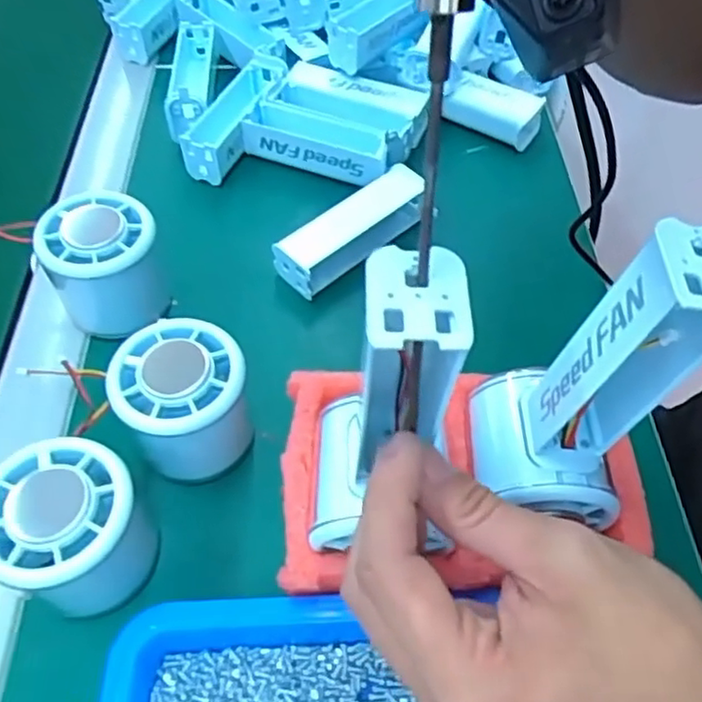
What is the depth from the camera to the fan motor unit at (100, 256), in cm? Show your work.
Edge pixels: (103, 190), (102, 338)
Real size across the line of sight ≈ 7.8 cm
Apparent size = √((103 - 102)² + (338 - 190)²) = 148 px
Focal length ≈ 650 px
Distance = focal length × real size / apparent size = 650 × 7.8 / 148 = 34.3 cm
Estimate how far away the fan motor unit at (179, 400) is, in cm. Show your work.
Edge pixels: (179, 317), (179, 481)
Real size across the line of sight ≈ 7.3 cm
Apparent size = 481 - 317 = 164 px
Distance = focal length × real size / apparent size = 650 × 7.3 / 164 = 28.9 cm
